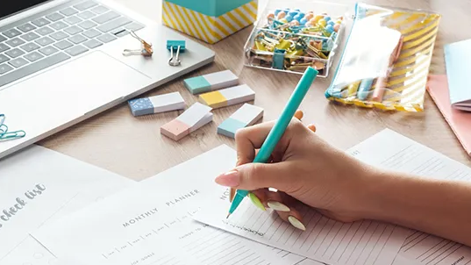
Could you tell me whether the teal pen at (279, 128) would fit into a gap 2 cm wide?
yes
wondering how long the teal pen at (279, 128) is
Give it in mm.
140
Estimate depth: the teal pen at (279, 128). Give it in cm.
81.4
